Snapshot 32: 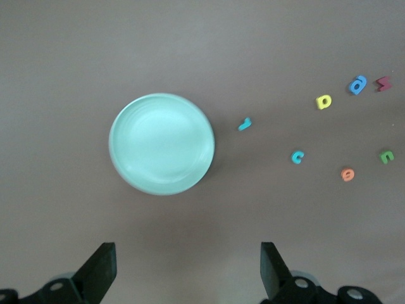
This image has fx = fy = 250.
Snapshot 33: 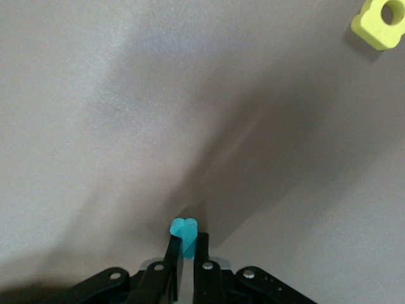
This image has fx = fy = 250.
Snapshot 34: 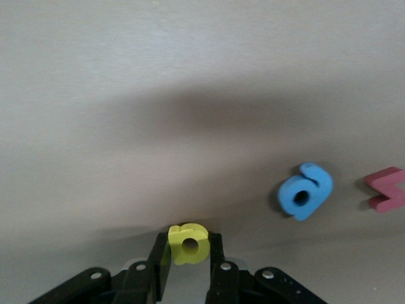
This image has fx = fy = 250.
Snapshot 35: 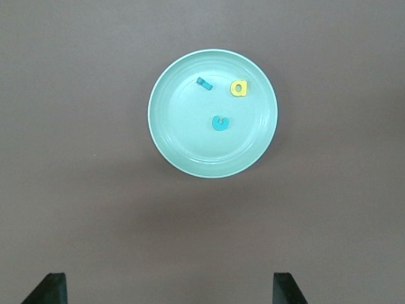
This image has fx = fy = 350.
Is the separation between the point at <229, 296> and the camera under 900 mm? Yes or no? Yes.
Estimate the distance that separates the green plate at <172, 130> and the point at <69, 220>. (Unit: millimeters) 232
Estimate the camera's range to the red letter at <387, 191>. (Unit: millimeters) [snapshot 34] 146
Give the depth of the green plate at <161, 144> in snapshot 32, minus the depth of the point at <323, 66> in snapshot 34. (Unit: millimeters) 353
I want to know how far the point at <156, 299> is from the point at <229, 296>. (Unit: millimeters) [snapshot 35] 131
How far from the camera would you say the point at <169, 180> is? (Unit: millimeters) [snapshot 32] 501
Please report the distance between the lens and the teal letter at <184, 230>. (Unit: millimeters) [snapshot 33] 149
